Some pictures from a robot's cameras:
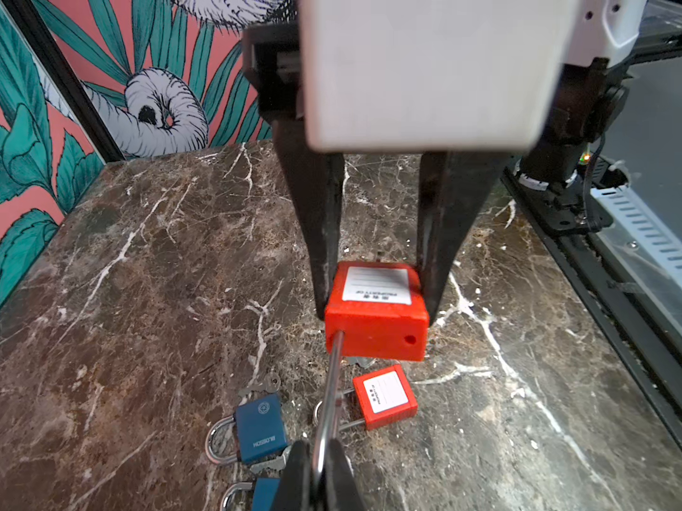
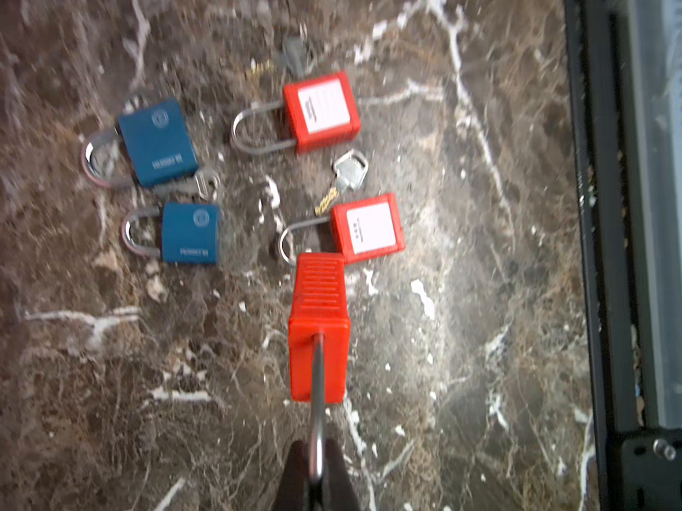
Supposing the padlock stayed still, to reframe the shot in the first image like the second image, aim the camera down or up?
down

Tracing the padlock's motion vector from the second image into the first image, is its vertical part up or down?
down

